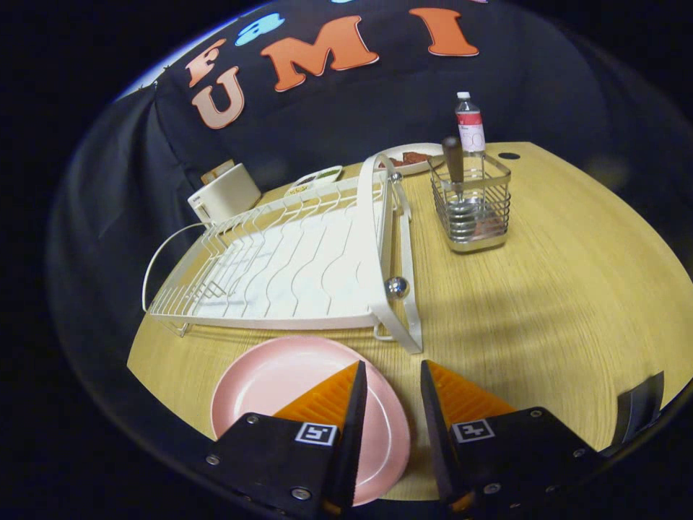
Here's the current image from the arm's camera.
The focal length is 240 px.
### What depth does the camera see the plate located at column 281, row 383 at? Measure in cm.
19.2 centimetres.

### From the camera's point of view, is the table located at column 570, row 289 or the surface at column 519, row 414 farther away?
The table located at column 570, row 289.

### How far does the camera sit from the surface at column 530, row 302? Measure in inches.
6.1 inches.

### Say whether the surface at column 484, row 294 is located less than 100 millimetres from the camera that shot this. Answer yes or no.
No.

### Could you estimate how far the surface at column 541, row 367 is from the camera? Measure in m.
0.112 metres.

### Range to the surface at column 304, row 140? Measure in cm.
66.2 centimetres.

